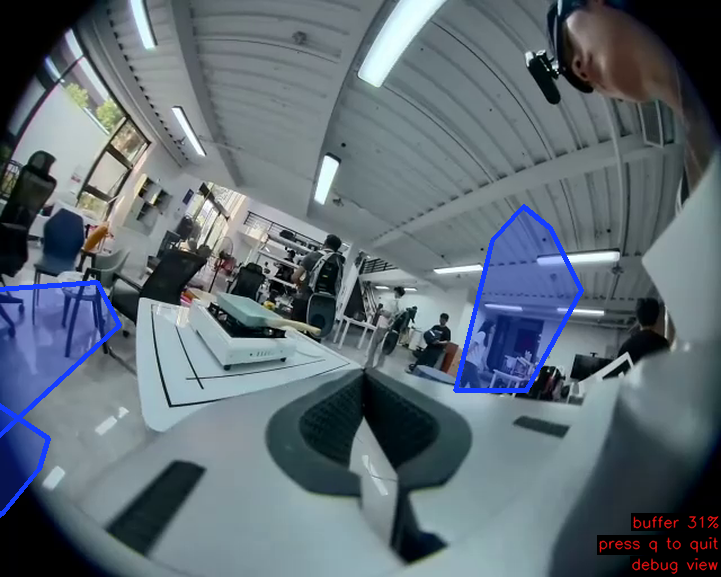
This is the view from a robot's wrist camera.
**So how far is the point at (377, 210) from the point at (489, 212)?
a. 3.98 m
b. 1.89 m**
b

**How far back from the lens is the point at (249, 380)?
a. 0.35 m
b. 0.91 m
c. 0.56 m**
a

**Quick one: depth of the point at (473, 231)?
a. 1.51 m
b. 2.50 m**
b

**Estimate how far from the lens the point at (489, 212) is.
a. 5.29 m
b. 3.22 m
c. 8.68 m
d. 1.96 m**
d

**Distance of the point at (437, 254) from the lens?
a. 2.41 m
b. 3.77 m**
b

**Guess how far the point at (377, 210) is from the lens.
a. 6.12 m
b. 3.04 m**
b

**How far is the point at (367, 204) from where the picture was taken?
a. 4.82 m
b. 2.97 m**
b

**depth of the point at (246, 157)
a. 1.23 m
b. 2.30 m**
b

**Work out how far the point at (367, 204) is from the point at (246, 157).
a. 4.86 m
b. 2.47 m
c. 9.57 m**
b

